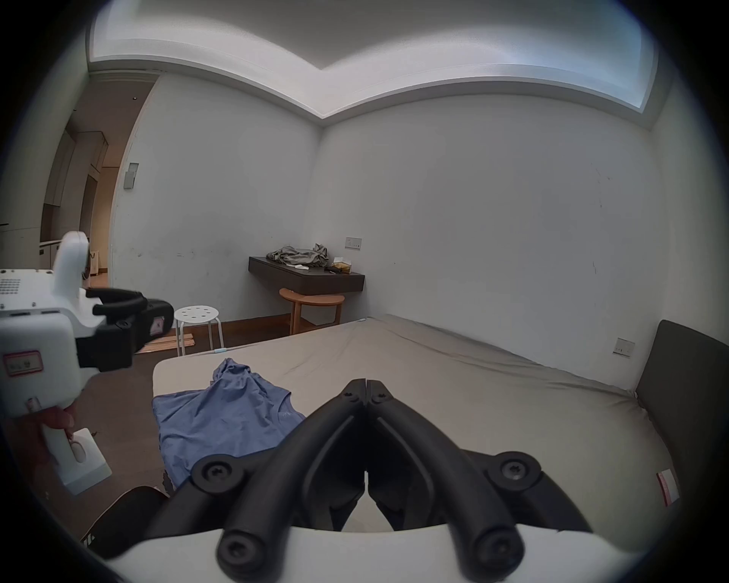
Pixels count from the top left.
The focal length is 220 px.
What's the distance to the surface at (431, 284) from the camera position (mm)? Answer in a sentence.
Relative to the camera, the surface at (431, 284) sits at a depth of 1439 millimeters.
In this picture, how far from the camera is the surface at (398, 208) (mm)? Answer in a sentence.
The distance between the lens and the surface at (398, 208) is 1559 millimeters.
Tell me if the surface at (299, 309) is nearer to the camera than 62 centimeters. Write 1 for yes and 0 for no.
0
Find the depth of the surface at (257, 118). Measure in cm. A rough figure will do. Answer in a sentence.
In this image, the depth of the surface at (257, 118) is roughly 147 centimeters.
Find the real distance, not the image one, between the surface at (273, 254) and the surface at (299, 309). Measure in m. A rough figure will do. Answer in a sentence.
Between the surface at (273, 254) and the surface at (299, 309), the distance is 0.78 meters.
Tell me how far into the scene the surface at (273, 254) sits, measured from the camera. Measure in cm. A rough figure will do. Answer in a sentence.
The estimated depth of the surface at (273, 254) from the camera is 175 centimeters.
